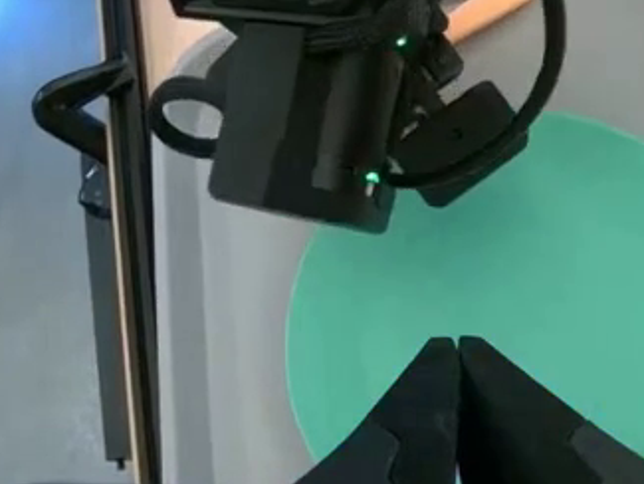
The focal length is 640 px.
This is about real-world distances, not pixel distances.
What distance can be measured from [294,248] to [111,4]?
0.245 meters

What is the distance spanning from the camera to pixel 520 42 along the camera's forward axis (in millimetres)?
392

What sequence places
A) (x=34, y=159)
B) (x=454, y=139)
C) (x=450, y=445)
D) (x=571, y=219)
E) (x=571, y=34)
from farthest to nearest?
(x=34, y=159), (x=571, y=34), (x=571, y=219), (x=454, y=139), (x=450, y=445)

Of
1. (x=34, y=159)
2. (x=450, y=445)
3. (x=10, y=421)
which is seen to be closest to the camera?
(x=450, y=445)

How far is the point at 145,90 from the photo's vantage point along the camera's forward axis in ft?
1.560

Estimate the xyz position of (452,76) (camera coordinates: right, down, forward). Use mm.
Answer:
(69, -86, 331)

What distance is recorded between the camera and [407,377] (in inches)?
3.30

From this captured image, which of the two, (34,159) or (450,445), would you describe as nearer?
(450,445)

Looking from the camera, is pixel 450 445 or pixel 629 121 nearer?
pixel 450 445

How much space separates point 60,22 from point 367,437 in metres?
2.004

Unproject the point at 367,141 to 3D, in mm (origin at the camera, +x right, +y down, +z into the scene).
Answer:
(16, -34, 217)

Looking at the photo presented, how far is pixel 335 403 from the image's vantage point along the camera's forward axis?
35.3 cm

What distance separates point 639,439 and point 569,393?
0.039 m

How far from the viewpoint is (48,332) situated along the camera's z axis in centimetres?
155.6

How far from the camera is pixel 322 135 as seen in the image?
0.699 ft

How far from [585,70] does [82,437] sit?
137.5 centimetres

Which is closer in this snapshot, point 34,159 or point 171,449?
point 171,449

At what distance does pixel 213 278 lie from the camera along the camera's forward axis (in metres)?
0.421

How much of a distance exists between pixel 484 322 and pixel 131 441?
0.720ft

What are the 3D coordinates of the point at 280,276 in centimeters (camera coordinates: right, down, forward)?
(-2.5, 2.2, 40.5)

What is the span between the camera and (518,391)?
8.0 cm

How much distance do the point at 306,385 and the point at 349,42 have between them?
0.210 m

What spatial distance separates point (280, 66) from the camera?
211mm
